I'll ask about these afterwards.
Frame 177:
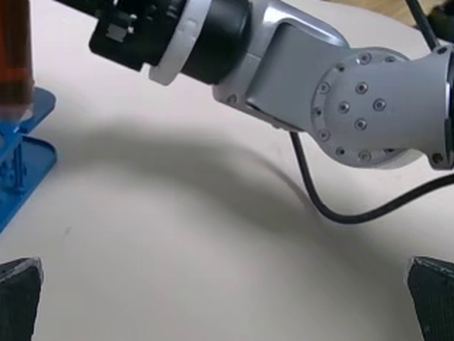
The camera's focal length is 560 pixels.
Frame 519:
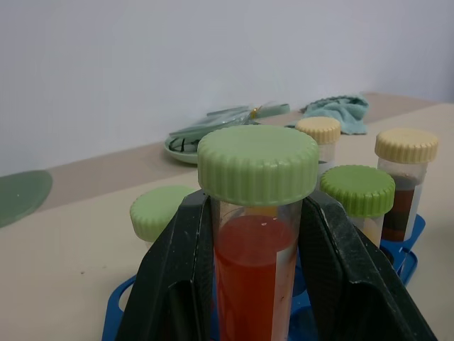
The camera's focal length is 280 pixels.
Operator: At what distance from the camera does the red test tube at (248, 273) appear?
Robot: ~3.3 inches.
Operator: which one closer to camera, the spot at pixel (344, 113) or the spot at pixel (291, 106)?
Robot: The spot at pixel (344, 113).
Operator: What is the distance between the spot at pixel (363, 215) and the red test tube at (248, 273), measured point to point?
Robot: ~2.7 inches.
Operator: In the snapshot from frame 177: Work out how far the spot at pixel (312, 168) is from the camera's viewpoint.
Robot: ~14.7 inches.
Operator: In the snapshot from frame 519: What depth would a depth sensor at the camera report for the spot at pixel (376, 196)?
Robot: ~4.8 inches.
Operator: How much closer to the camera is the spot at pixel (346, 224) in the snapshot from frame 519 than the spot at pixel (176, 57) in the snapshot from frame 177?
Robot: 7.8 inches.
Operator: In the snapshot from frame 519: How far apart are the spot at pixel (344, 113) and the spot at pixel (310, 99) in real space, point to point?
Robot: ~7.0 inches.
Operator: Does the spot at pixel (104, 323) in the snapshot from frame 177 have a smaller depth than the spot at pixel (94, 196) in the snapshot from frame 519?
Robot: Yep.
